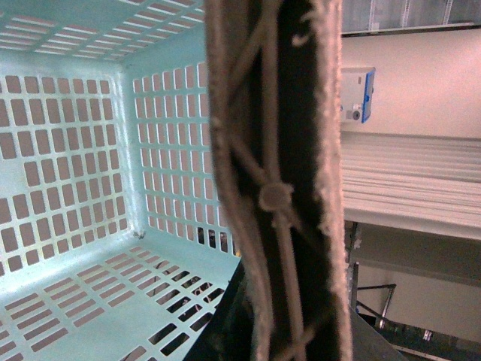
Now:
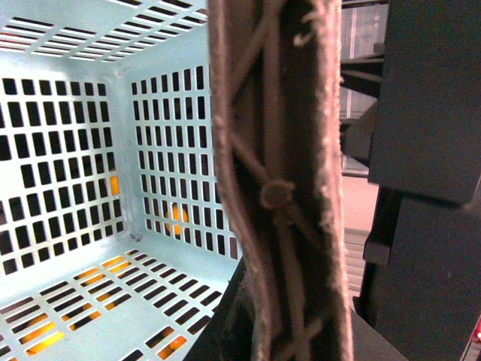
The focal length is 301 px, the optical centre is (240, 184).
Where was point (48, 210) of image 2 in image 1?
[52, 208]
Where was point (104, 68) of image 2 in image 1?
[106, 66]
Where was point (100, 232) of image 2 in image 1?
[103, 229]
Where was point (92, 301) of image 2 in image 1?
[95, 297]
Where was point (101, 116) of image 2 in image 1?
[104, 113]
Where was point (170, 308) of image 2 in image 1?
[173, 305]
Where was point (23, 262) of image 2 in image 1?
[28, 259]
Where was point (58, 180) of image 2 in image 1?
[61, 177]
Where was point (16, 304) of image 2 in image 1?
[21, 300]
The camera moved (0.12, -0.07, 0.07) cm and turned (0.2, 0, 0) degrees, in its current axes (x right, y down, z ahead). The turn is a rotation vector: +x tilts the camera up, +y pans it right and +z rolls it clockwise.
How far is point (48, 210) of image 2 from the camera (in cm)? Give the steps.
In image 1: (52, 208)
Lens distortion: small
With the camera's turn undone = (52, 208) rotated by (-0.2, 0, 0) degrees = (52, 209)
Parallax in x = 52 - 48 = 4 px, too small to triangulate
Estimated depth: about 28.6 cm
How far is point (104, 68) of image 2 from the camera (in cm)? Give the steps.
In image 1: (106, 66)
Lens distortion: small
With the camera's turn undone = (106, 66) rotated by (-0.2, 0, 0) degrees = (106, 67)
Parallax in x = 106 - 104 = 2 px, too small to triangulate
Estimated depth: about 29.9 cm
